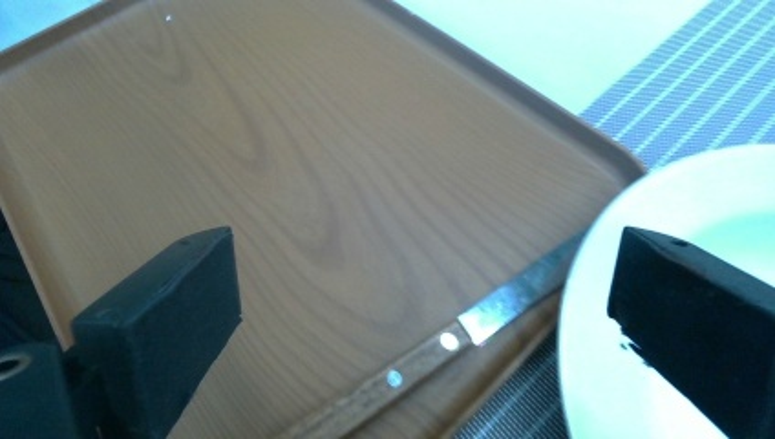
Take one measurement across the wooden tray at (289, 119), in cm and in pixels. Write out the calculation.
Physical size ≈ 26.9 cm
Edges: (47, 311), (443, 40)
Size in the image = √((443 - 47)² + (311 - 40)²) = 480 px
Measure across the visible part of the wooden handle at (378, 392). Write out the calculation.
Physical size ≈ 1.3 cm
Edges: (369, 379), (386, 405)
Size in the image = √((386 - 369)² + (405 - 379)²) = 31 px
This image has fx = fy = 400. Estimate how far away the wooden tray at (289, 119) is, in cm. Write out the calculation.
Depth = focal length × physical size / size in the image = 400 × 26.9 / 480 = 22.4 cm
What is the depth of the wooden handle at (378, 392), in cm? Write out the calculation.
Depth = focal length × physical size / size in the image = 400 × 1.3 / 31 = 16.8 cm
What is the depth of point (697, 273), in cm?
7.1
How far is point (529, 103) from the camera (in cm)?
23.2
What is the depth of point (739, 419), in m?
0.07
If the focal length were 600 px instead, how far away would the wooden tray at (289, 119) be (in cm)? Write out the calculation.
Depth = focal length × physical size / size in the image = 600 × 26.9 / 480 = 33.6 cm
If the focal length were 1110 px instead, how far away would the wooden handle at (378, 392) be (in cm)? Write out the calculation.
Depth = focal length × physical size / size in the image = 1110 × 1.3 / 31 = 46.5 cm
